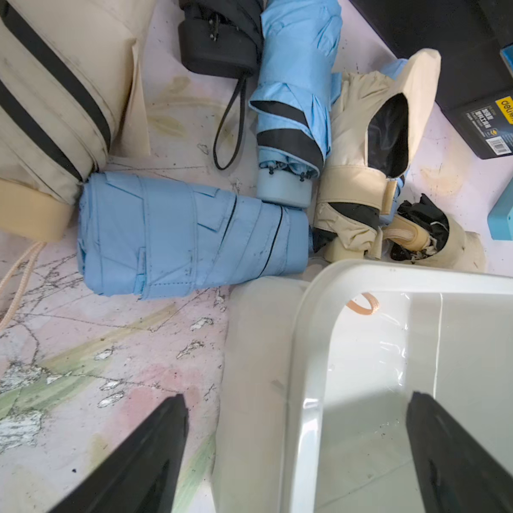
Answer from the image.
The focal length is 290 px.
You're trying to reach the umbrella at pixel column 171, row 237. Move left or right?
To reach the umbrella at pixel column 171, row 237, the hand has to go left.
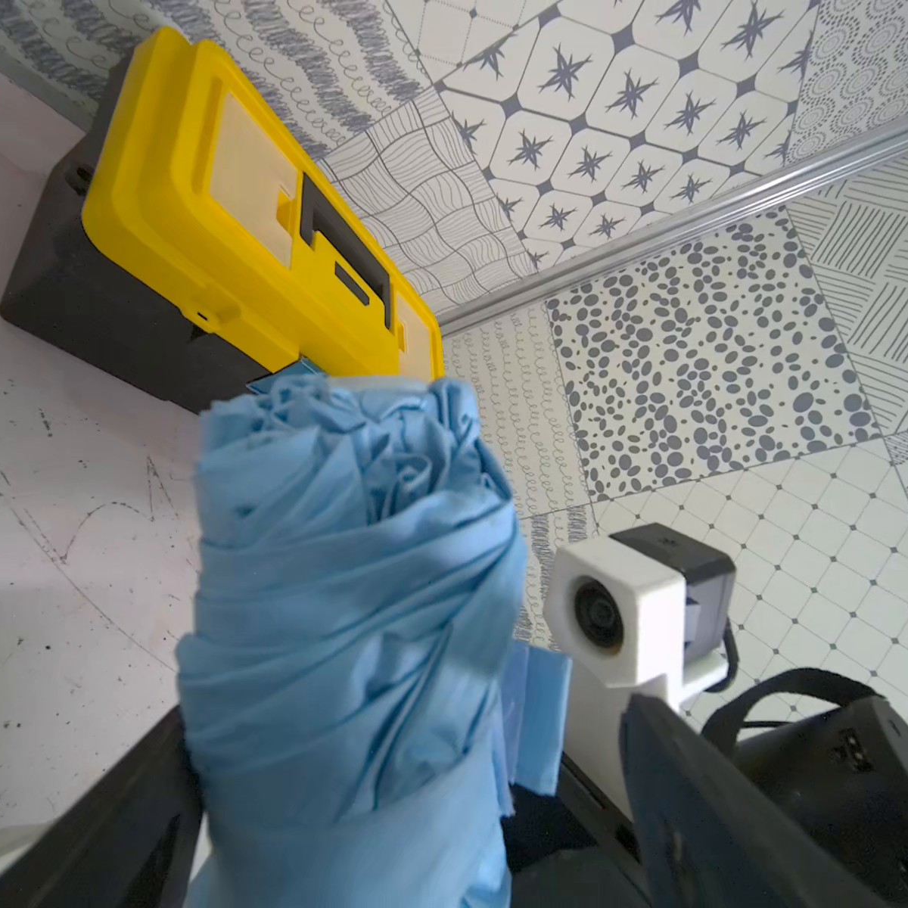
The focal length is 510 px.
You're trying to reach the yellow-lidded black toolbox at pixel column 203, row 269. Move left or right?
To reach the yellow-lidded black toolbox at pixel column 203, row 269, the hand has to go left.
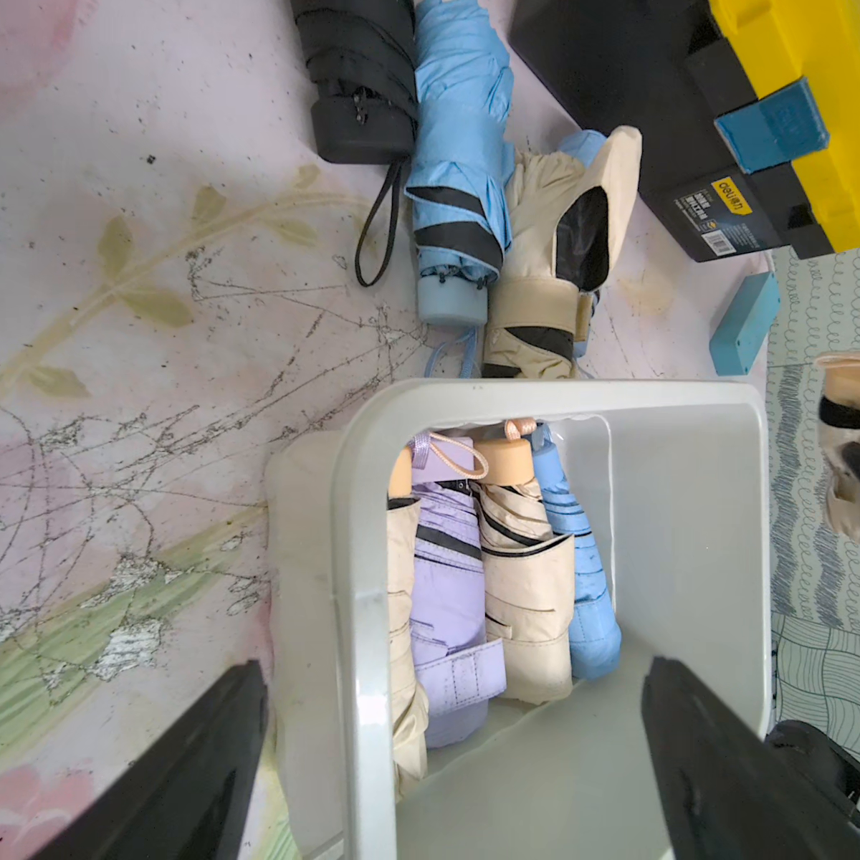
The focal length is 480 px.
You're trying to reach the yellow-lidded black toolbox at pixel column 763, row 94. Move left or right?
To reach the yellow-lidded black toolbox at pixel column 763, row 94, the hand has to go right.
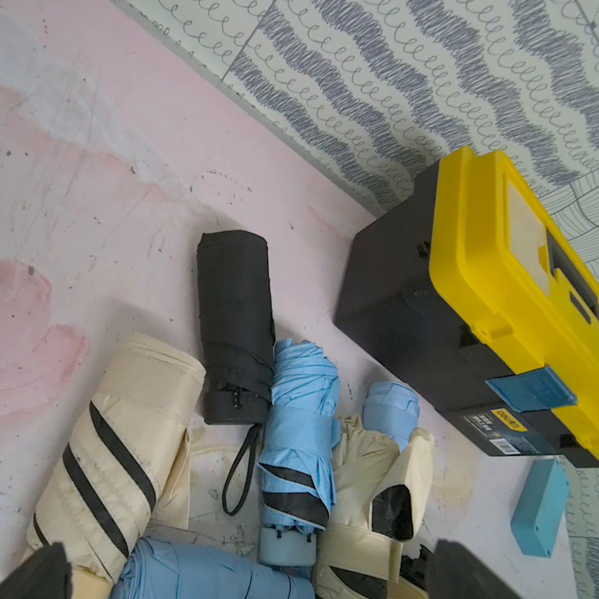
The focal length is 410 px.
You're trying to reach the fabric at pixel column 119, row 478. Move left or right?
To reach the fabric at pixel column 119, row 478, the hand has to go left.
